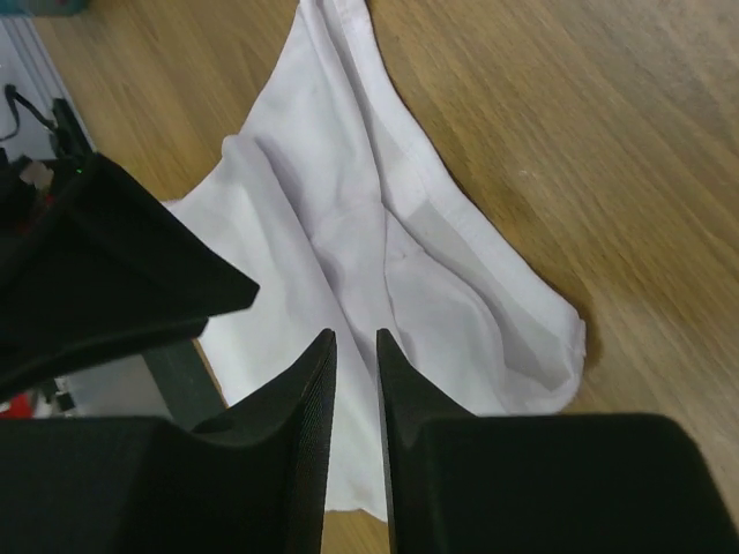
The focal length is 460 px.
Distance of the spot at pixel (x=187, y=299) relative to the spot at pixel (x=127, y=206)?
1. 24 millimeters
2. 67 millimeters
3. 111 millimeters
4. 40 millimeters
4
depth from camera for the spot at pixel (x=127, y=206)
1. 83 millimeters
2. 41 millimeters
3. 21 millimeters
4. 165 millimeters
4
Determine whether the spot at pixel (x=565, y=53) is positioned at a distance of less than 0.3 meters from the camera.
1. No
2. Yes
2
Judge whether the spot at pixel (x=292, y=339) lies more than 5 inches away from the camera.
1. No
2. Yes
2
